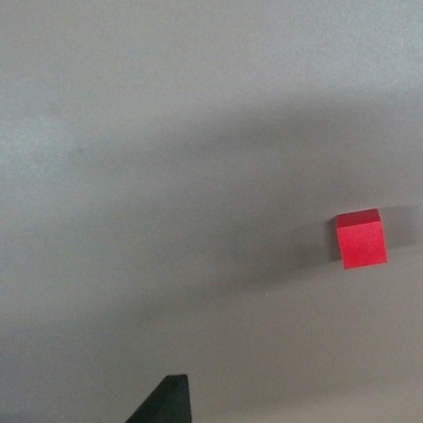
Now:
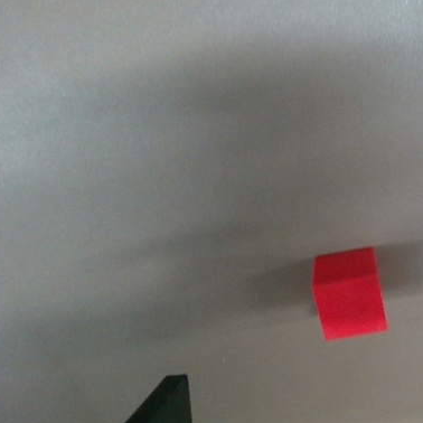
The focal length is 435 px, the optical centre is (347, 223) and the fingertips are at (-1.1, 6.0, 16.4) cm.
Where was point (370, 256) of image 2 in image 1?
[377, 213]
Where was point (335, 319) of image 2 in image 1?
[351, 252]
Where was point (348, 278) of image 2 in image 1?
[361, 223]
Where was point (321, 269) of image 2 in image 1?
[341, 220]
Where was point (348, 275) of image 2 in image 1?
[361, 222]
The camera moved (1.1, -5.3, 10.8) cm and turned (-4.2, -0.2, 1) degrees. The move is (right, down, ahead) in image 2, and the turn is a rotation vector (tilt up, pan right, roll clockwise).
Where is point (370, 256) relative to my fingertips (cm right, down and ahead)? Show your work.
Same point in image 1: (377, 213)
Lens distortion: small
Corrected for the turn = (377, 213) rotated by (4.2, 0.2, -1) degrees = (378, 180)
Shift in y = 180 − 256 = -76 px
Pixels from centre = 180 − 223 = -43 px
Depth = (focal length × move down − pixels from centre × move ahead) ÷ shift = (435 × (-5.3) − (-43) × 10.8) ÷ (-76) = (-2305.5 − (-464.4)) ÷ (-76) = -1841.1 ÷ (-76) = 24.2 cm
Right of the camera = (x − centre x) × depth ÷ focal length = (370 − 347) × 24.2 ÷ 435 = 1.3 cm
Down from the camera = (y − centre y) × depth ÷ focal length = (256 − 223) × 24.2 ÷ 435 = 1.8 cm
From the fingertips = (right, down, depth) − fingertips = (1.3, 1.8, 24.2) − (-1.1, 6.0, 16.4) = (2.4, -4.2, 7.8) cm
Would closing now pinch that exact spot? no
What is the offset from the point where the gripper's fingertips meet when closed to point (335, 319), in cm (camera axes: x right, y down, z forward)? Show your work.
Same point in image 1: (351, 252)
Lens distortion: small
Corrected for the turn = (351, 252) rotated by (4.2, 0.2, -1) degrees = (353, 220)
Shift in y = 220 − 319 = -99 px
Pixels from centre = 220 − 223 = -3 px
Depth = (focal length × move down − pixels from centre × move ahead) ÷ shift = (435 × (-5.3) − (-3) × 10.8) ÷ (-99) = (-2305.5 − (-32.4)) ÷ (-99) = -2273.1 ÷ (-99) = 23.0 cm
Right of the camera = (x − centre x) × depth ÷ focal length = (335 − 347) × 23.0 ÷ 435 = -0.6 cm
Down from the camera = (y − centre y) × depth ÷ focal length = (319 − 223) × 23.0 ÷ 435 = 5.1 cm
From the fingertips = (right, down, depth) − fingertips = (-0.6, 5.1, 23.0) − (-1.1, 6.0, 16.4) = (0.5, -0.9, 6.6) cm
Would closing now pinch that exact spot? no
